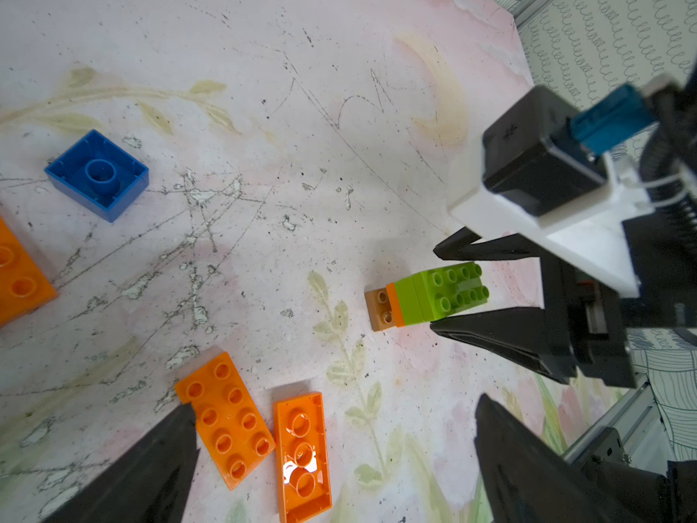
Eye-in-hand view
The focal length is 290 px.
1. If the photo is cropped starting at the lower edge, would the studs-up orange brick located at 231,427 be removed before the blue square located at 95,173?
Yes
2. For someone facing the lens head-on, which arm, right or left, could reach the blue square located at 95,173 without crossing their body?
Right
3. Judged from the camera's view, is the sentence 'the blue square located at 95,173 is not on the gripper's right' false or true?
True
